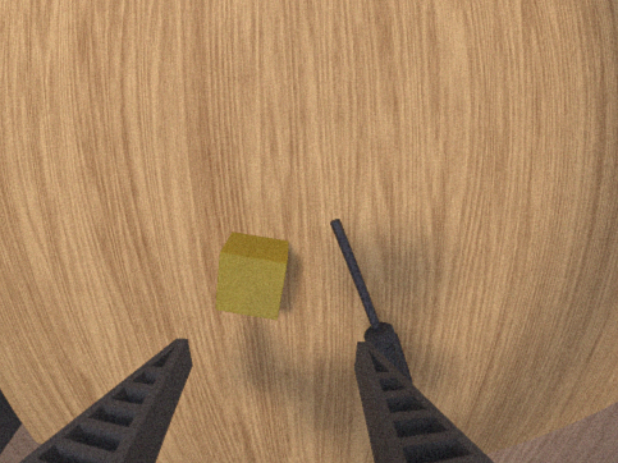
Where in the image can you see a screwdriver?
[378,330]

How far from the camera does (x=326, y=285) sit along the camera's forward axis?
0.218 metres

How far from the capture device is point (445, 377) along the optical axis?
25.1cm

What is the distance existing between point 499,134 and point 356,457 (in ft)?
1.046

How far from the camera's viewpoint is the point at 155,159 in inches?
7.42

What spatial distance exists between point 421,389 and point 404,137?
0.680 ft

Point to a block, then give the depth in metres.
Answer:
[251,275], 0.175 metres

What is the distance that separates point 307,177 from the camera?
19.6 centimetres

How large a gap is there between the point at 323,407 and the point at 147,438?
0.209 metres

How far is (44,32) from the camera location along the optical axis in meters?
0.153

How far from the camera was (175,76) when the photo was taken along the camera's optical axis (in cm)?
17.4

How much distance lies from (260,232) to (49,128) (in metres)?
0.173

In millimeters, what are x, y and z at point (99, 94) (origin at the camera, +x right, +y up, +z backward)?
(-135, 91, -173)

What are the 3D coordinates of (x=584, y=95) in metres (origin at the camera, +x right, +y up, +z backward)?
(0.213, 0.107, -0.179)

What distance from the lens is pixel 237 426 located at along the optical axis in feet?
0.857

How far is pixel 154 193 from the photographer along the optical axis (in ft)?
0.641
